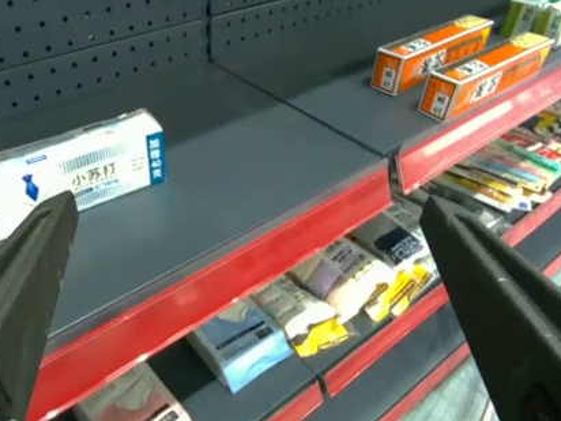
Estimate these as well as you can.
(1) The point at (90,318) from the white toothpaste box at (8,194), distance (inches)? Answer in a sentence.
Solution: The straight-line distance between the point at (90,318) and the white toothpaste box at (8,194) is 4.6 in.
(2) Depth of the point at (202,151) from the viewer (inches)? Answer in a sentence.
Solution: The point at (202,151) appears at a camera distance of 17.3 in.
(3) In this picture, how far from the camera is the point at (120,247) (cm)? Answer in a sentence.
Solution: Looking through the camera, the point at (120,247) is about 33.2 cm away.
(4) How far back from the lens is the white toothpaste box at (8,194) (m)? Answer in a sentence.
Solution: Seen from the camera, the white toothpaste box at (8,194) lies at a depth of 0.308 m.
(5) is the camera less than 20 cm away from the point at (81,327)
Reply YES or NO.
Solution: NO
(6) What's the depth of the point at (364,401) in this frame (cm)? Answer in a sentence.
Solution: In this image, the depth of the point at (364,401) is roughly 111.6 cm.
